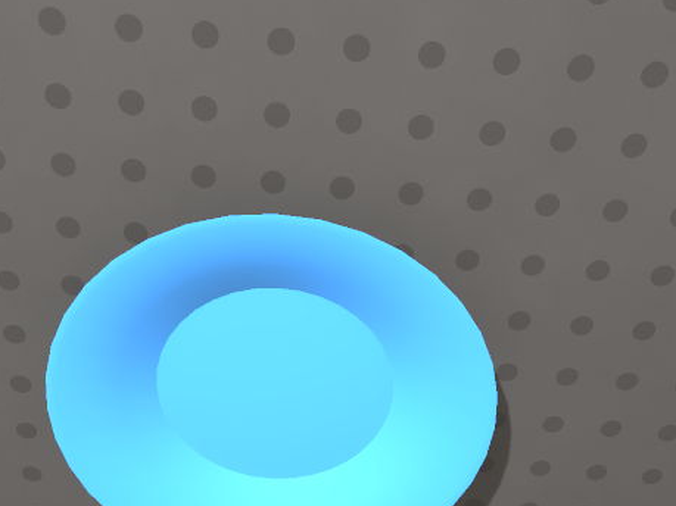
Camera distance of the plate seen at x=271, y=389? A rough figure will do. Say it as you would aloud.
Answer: Nine inches.
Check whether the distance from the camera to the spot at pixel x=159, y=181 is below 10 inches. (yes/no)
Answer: Yes.
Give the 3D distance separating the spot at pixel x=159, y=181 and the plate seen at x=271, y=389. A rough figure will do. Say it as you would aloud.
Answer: Three inches.
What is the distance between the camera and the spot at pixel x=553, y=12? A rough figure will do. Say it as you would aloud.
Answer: Seven inches.
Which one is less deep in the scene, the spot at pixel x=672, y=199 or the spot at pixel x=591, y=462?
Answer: The spot at pixel x=672, y=199.
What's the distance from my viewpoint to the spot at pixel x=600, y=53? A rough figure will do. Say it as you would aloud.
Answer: Seven inches.
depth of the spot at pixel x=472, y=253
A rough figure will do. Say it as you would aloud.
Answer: Eight inches.
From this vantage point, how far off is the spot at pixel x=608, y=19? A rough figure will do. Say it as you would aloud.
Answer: Seven inches.
